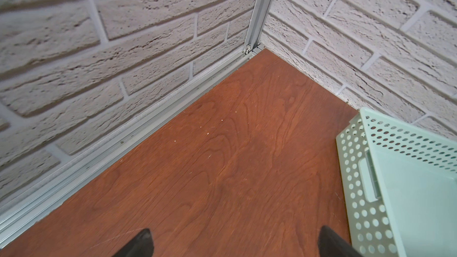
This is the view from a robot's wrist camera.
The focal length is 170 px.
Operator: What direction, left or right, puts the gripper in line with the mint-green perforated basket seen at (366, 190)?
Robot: That's right.
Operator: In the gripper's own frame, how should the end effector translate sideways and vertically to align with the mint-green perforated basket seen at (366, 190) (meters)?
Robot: Go 0.194 m right and 0.097 m down.
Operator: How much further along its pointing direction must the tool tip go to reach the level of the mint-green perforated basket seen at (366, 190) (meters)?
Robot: 0.130 m forward.
